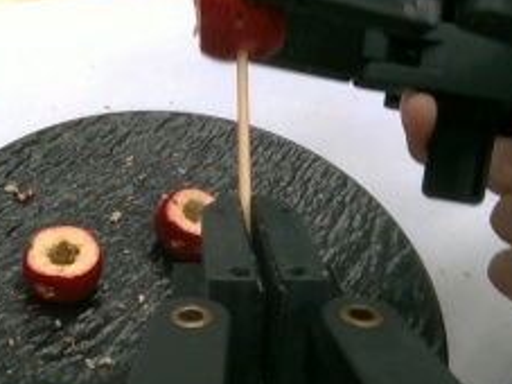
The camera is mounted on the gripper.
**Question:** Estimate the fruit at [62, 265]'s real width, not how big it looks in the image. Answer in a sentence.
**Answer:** Measured across, the fruit at [62, 265] comes to 1.1 inches.

